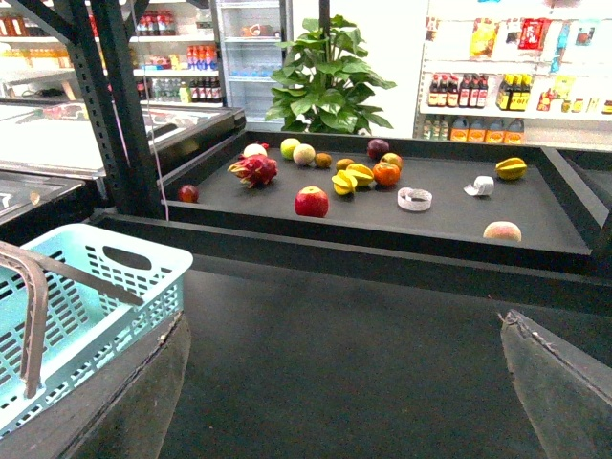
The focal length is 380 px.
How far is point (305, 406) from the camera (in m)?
0.552
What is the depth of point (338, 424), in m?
0.529
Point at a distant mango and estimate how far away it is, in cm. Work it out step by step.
Position in the image: (512, 169)
Opposite edges: (506, 158), (516, 180)
Size in the image = √((516 - 506)² + (180 - 158)²) = 24 px
True size ≈ 7.8 cm
Depth = focal length · true size / size in the image = 380 · 7.8 / 24 = 123.5 cm
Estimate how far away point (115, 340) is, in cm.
49.7
